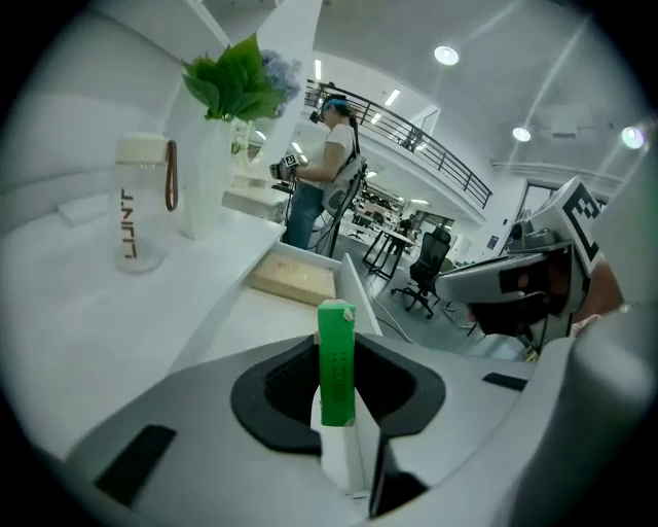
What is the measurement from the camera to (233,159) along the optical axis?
0.736 meters

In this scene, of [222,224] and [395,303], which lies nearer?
[222,224]

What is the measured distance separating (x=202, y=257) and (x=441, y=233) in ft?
8.372

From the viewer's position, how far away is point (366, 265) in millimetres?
2804

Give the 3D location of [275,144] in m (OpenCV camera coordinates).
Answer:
(-0.579, -1.220, 1.357)

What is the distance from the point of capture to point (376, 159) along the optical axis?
368.6 centimetres

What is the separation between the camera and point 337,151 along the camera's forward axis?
2.508 feet

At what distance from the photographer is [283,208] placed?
113.9 centimetres

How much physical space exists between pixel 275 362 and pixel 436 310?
2.823 metres

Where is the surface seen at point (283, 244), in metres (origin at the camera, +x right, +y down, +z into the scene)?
(-0.152, -0.054, 0.488)

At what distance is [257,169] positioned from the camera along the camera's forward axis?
3.891 ft

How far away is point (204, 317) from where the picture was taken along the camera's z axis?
0.413ft

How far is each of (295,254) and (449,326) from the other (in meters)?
2.514

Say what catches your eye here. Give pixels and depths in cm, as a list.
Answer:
- tube [336, 355]: 9.0 cm

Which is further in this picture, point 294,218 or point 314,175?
point 294,218

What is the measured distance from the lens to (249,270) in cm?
23.9

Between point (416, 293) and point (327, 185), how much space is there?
6.245ft

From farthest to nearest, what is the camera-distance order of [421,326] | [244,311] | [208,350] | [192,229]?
[421,326]
[244,311]
[192,229]
[208,350]
